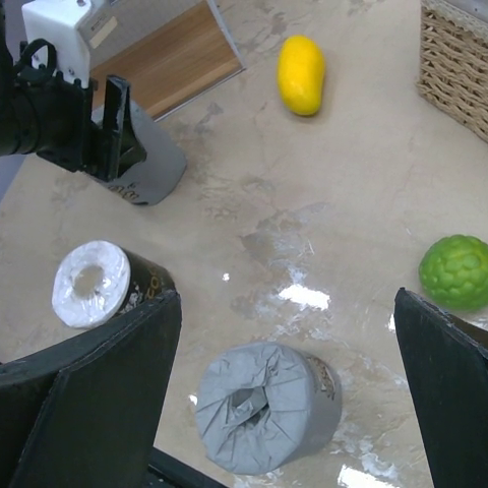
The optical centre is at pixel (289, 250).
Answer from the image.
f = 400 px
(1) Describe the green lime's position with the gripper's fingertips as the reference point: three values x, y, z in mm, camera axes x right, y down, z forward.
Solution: (155, 4, 208)
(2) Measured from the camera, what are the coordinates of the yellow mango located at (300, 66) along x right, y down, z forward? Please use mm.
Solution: (14, -239, 518)
